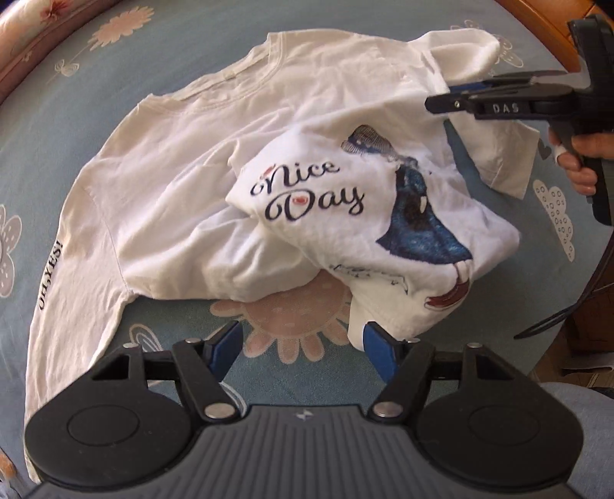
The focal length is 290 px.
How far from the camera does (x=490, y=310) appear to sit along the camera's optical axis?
1.070 feet

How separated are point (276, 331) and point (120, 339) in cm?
20.8

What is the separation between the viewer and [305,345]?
1.043 feet

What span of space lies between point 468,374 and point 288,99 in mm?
406

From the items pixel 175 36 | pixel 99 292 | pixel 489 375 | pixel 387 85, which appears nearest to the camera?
pixel 489 375

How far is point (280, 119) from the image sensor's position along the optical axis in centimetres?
35.3

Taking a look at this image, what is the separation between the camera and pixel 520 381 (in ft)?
0.206

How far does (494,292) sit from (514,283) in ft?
0.152

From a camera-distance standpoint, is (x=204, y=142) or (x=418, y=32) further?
(x=418, y=32)

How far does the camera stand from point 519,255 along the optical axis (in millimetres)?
346

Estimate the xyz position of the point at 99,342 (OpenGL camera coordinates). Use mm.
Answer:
(-274, -112, -298)

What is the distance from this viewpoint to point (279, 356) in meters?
0.314

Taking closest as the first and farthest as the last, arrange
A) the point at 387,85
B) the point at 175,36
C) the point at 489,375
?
the point at 489,375
the point at 387,85
the point at 175,36

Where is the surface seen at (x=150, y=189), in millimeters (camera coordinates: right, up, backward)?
(-209, 94, -339)

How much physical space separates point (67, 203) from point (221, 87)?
30.9cm

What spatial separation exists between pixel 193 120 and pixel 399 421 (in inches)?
17.00

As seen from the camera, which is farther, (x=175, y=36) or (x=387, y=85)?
(x=175, y=36)

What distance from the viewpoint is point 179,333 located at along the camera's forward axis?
31.0cm

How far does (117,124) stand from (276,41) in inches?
12.19

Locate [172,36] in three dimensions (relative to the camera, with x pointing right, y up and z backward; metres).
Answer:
(-0.269, 0.451, -0.400)

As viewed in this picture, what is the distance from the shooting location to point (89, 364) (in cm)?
28.7

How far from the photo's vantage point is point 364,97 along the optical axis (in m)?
0.356

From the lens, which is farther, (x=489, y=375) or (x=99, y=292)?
(x=99, y=292)
